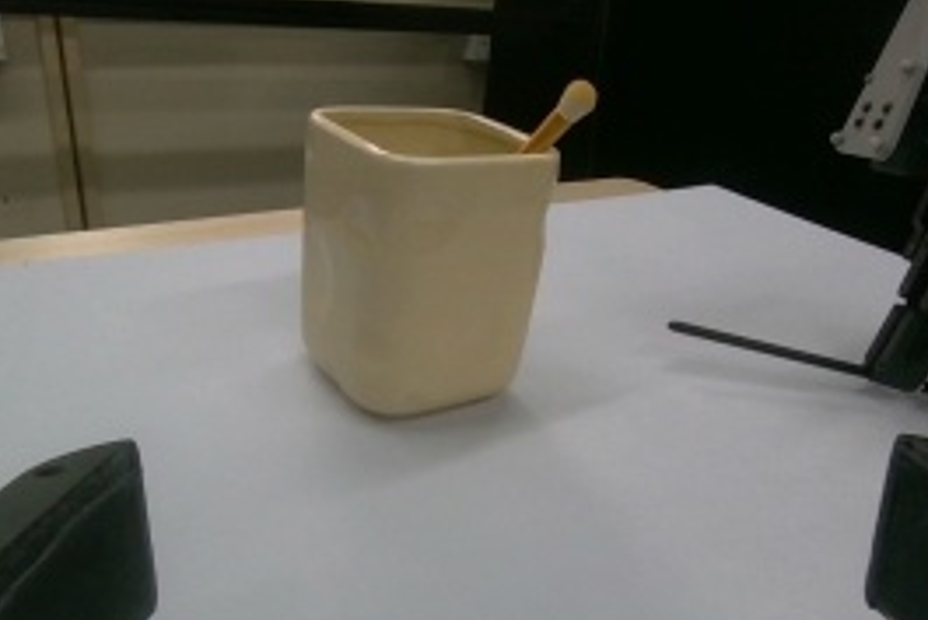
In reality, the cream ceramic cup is ten centimetres wide.
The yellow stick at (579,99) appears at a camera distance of twenty-eight centimetres.
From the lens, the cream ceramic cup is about twenty-seven centimetres away.
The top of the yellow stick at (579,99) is thirteen centimetres above the table.
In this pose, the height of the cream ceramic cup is eleven centimetres.
